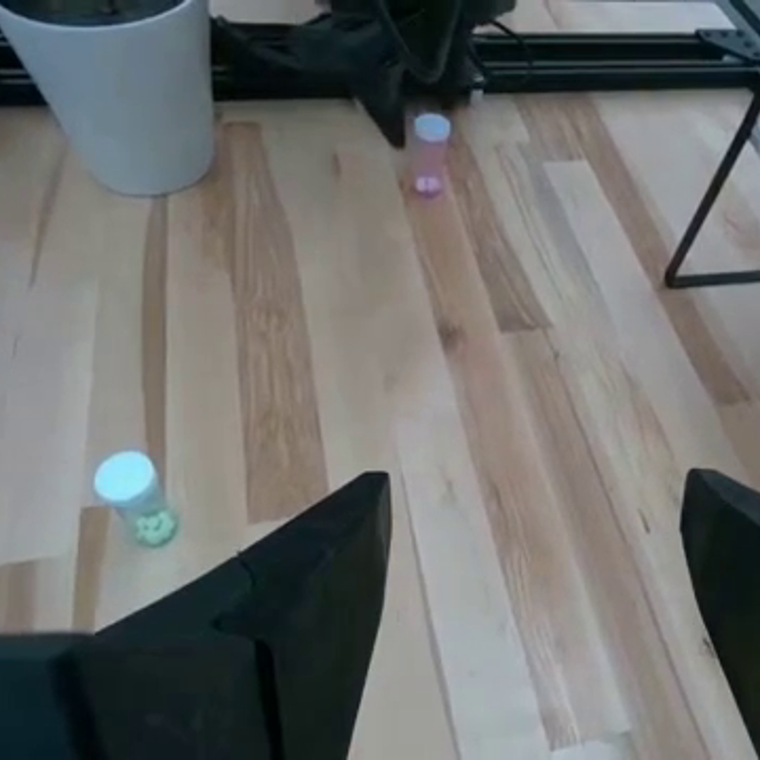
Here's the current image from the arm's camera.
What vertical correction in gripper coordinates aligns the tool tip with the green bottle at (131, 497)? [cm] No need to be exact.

down 10 centimeters

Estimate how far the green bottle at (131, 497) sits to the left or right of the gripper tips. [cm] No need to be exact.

left 17 centimeters

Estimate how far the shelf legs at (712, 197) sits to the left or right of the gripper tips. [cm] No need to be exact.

right 15 centimeters

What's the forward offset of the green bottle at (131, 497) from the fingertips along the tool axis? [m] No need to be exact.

0.18 meters

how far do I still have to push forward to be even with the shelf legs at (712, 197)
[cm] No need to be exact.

39 centimeters

